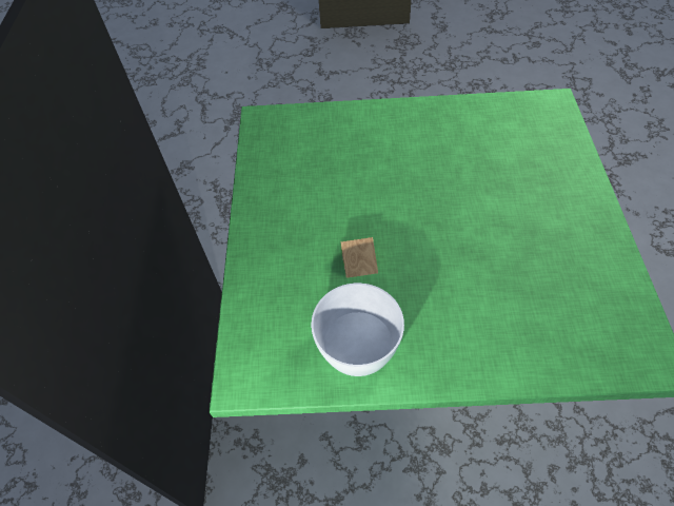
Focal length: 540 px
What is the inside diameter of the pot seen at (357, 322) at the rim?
Approx. 6 in.
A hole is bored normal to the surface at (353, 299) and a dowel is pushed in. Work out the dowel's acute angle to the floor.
Approx. 12 degrees.
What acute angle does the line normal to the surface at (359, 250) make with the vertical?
Approx. 29 degrees.
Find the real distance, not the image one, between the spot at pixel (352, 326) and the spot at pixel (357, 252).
Approx. 6 in.
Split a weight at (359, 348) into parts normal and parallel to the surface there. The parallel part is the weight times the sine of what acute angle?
Approx. 0 degrees.
